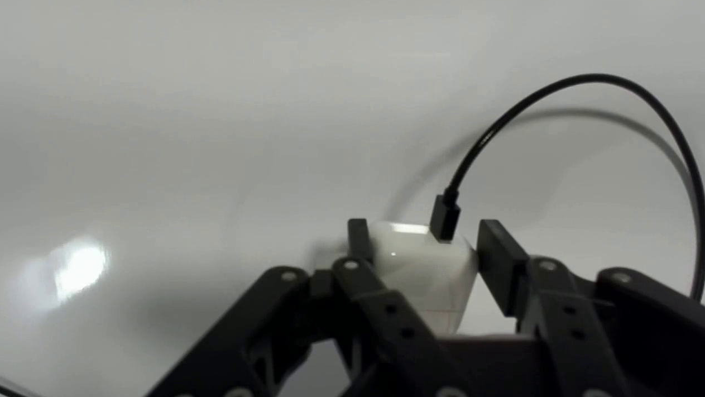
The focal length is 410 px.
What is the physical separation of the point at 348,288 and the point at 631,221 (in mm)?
199

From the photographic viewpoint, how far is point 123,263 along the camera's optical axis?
0.25 m

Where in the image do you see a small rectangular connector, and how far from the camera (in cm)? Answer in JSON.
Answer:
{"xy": [445, 219], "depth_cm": 16.2}

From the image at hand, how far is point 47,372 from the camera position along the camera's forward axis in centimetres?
27.0

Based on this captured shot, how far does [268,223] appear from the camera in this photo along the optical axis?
0.782 ft

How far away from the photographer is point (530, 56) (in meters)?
0.21

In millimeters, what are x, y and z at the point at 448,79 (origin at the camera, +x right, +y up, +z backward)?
(50, 63, -215)

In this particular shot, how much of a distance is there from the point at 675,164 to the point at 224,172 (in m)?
0.25

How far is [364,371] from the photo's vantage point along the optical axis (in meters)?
0.09

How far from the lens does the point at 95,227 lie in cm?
24.2

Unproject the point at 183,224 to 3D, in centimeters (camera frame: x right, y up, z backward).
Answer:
(-9.9, -1.5, -24.0)

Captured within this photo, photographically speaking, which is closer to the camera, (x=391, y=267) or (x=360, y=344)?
(x=360, y=344)

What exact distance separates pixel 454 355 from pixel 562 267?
0.201 ft

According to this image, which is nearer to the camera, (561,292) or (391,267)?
(561,292)

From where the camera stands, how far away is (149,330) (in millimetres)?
259

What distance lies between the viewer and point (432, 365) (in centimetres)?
7.6

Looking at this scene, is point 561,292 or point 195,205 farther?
point 195,205

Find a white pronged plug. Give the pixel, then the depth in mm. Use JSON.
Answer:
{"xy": [419, 276], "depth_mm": 160}

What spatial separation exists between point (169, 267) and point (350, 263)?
166 mm

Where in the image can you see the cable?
(598, 78)
